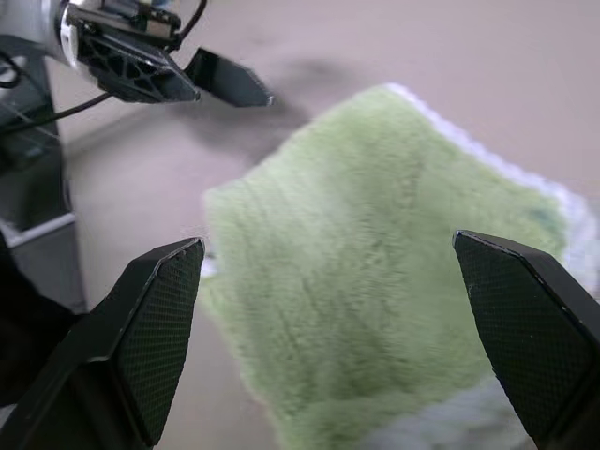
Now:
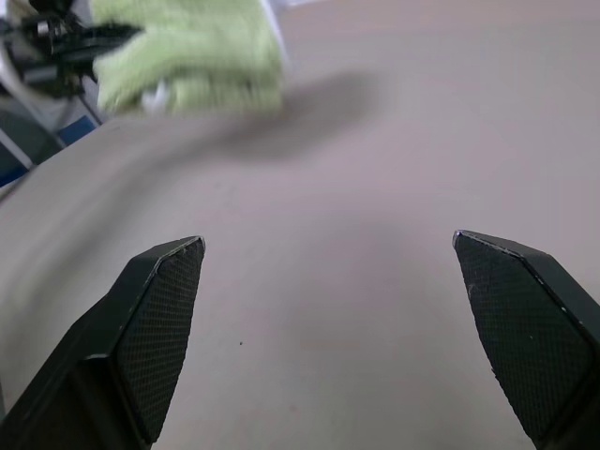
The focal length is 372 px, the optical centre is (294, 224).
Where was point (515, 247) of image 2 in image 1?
on the gripper
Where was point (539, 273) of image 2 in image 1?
on the gripper
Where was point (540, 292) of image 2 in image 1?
on the gripper
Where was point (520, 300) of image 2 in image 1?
on the gripper
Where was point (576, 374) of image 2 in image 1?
on the gripper
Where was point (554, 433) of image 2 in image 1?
on the gripper
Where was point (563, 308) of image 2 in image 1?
on the gripper
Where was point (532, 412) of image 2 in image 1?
on the gripper
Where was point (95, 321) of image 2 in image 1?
on the gripper
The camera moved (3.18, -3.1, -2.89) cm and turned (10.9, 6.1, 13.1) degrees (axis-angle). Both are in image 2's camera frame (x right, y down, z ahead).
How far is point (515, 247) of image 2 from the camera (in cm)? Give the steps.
Match in image 1: it moves with the camera, so can't triangulate
Depth ≈ 8.1 cm
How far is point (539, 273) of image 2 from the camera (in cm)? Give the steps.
Match in image 1: it moves with the camera, so can't triangulate
Depth ≈ 7.0 cm
